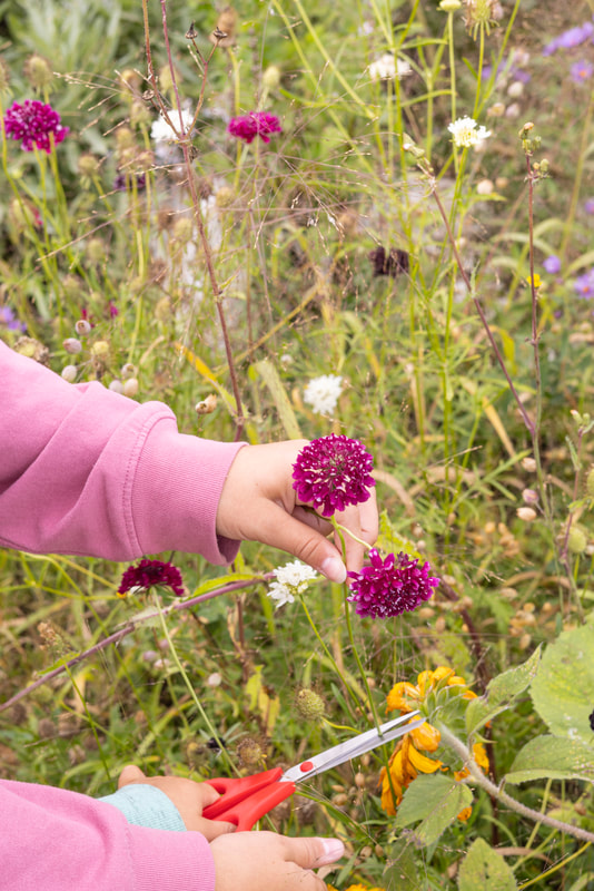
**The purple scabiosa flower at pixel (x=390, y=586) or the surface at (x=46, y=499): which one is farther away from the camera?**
The surface at (x=46, y=499)

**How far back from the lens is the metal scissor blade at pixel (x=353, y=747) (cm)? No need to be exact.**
Roughly 76 centimetres

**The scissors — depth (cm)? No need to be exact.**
Roughly 76 centimetres

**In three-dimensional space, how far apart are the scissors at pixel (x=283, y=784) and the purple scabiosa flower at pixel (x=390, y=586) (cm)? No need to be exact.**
Roughly 16 centimetres

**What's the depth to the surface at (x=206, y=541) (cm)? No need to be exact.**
Roughly 81 centimetres

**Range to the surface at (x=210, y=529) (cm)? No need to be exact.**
Roughly 80 centimetres

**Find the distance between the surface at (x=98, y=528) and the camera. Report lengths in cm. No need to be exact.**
Roughly 83 centimetres

